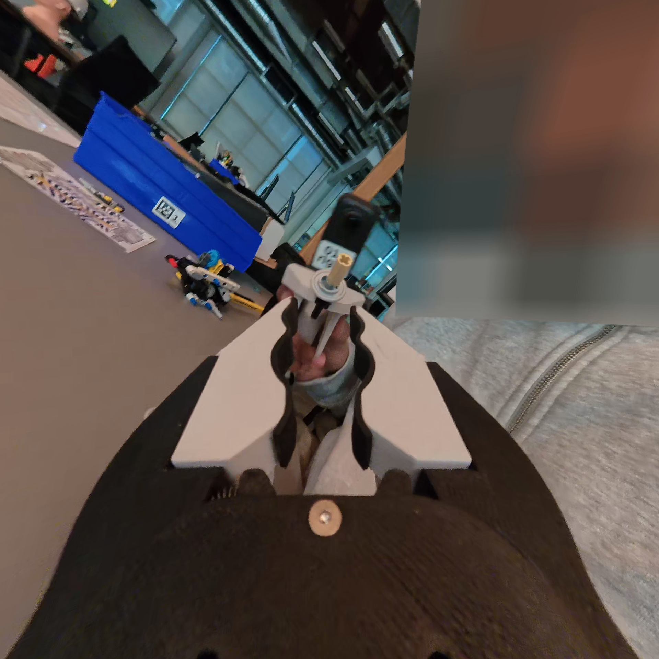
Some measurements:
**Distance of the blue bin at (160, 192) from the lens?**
44.2 cm

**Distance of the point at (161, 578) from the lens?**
4.3 cm

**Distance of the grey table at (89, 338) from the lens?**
18.0 cm

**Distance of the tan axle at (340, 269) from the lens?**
13.8 cm

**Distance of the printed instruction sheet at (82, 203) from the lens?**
32.1 cm

